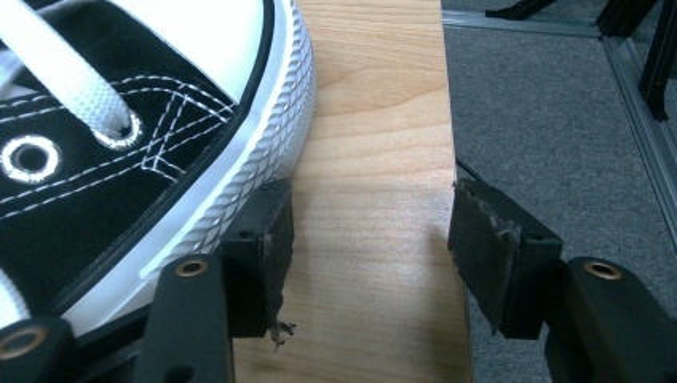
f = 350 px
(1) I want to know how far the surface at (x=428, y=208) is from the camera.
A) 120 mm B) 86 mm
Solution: A
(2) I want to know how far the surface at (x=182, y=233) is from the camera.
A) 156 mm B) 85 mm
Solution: B
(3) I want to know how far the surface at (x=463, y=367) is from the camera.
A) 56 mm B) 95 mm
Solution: B
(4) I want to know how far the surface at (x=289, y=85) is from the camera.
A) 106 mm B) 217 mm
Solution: A
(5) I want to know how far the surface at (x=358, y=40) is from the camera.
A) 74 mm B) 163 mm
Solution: B
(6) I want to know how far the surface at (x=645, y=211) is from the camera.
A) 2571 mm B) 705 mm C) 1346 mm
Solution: B
